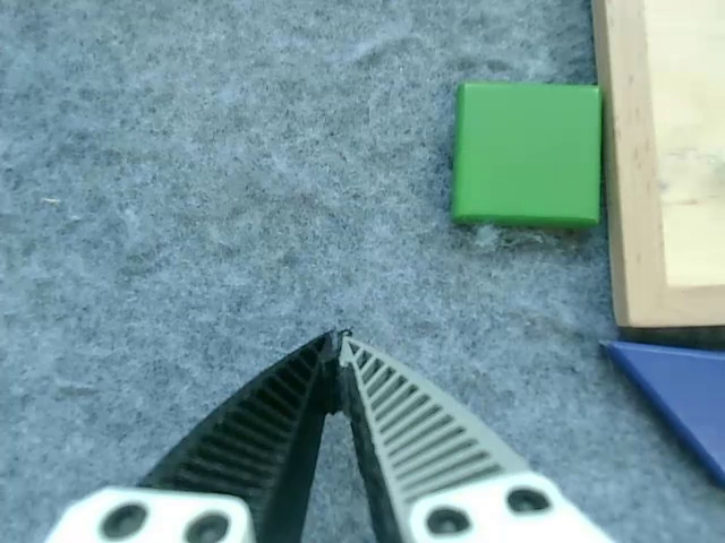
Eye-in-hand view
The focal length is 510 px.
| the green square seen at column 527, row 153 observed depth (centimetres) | 12.4 |
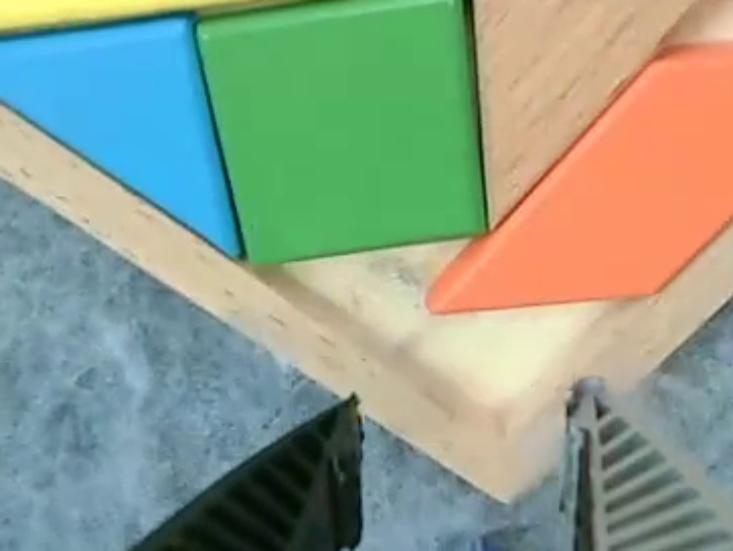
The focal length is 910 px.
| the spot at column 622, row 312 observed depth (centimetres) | 14.2 |
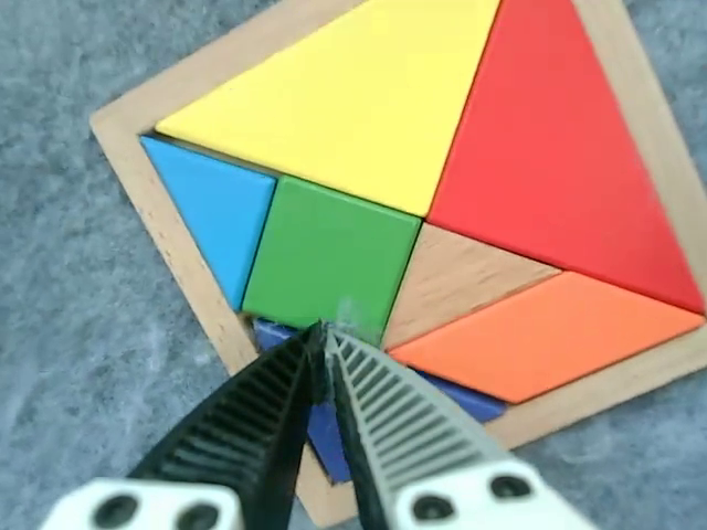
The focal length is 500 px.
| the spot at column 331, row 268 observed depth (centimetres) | 12.1 |
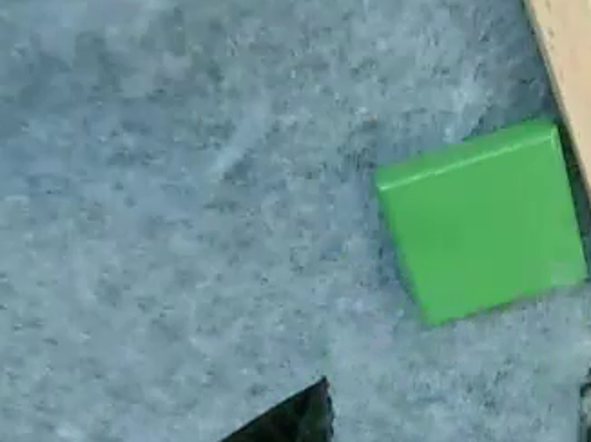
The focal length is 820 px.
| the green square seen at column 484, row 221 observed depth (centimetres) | 15.3 |
